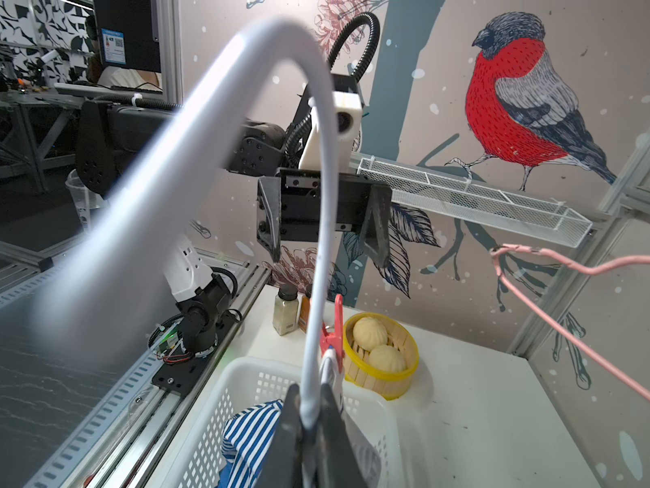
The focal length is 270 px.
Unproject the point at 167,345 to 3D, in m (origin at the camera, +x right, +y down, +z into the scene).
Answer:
(-0.318, 0.191, 0.532)

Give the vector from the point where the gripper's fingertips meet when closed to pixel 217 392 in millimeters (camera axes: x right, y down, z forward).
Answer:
(-147, 147, 285)

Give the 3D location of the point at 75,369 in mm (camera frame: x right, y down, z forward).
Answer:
(-448, 208, 461)

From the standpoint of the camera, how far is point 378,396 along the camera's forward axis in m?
0.434

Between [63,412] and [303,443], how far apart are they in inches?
21.92

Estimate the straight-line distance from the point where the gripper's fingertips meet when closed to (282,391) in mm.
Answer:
387

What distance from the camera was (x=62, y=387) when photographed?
431 millimetres

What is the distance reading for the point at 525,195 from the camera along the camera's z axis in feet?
2.098

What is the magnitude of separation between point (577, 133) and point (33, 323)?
115.6cm

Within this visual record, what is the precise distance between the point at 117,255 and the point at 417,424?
0.613 metres

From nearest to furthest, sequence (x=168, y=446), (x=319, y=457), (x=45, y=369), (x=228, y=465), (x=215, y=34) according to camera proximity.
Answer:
(x=319, y=457)
(x=228, y=465)
(x=168, y=446)
(x=45, y=369)
(x=215, y=34)

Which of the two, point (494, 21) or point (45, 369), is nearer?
point (45, 369)

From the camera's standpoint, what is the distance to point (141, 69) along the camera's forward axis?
0.718 m

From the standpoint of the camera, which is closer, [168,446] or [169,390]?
[168,446]

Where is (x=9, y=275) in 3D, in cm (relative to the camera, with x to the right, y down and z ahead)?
(-74.8, 6.8, 59.5)

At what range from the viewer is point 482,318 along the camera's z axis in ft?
2.587

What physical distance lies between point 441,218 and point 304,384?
0.693 metres

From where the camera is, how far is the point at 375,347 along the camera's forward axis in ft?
1.959

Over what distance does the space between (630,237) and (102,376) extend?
3.434 feet

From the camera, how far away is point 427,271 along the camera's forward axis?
762mm

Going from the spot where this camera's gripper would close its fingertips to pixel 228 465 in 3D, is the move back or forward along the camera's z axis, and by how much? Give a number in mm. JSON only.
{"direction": "forward", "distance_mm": 263}

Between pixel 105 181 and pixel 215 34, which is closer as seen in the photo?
pixel 105 181

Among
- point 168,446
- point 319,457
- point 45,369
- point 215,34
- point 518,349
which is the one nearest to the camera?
point 319,457

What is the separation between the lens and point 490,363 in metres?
0.701

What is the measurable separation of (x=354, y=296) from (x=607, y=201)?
1.953ft

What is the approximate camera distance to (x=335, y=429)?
0.075 m

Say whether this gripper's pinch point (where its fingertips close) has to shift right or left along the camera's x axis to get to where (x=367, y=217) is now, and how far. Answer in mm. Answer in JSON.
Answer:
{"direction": "right", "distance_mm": 50}
